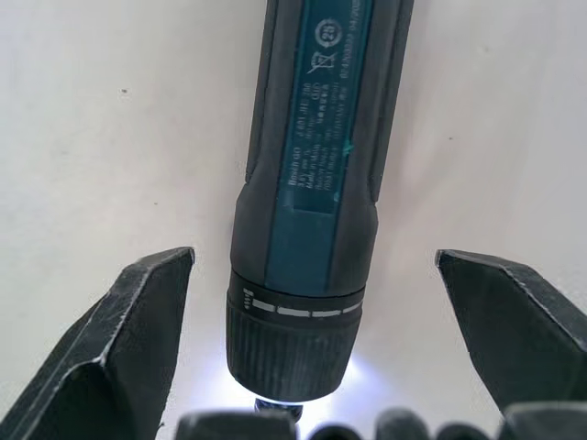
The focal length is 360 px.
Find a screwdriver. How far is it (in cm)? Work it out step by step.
Position in the image: (322, 137)
Edge pixels: (241, 191), (376, 213)
Apparent size = √((376 - 241)² + (213 - 191)²) = 137 px
Real size ≈ 3.4 cm
Distance = focal length × real size / apparent size = 360 × 3.4 / 137 = 8.9 cm
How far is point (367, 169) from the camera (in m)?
0.085
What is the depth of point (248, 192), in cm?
9.1
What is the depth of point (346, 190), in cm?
8.5
